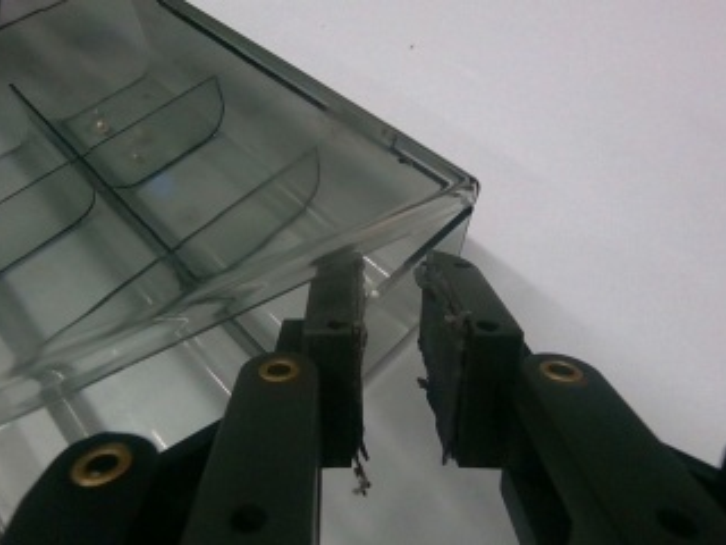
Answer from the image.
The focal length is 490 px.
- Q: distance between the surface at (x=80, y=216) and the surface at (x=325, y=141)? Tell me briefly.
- Somewhere around 10.0 centimeters.
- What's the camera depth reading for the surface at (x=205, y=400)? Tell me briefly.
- 14.4 centimeters from the camera.
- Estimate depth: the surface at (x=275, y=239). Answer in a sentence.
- The depth is 17.5 centimeters.
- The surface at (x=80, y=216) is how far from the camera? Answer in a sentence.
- The surface at (x=80, y=216) sits about 18.1 centimeters away.
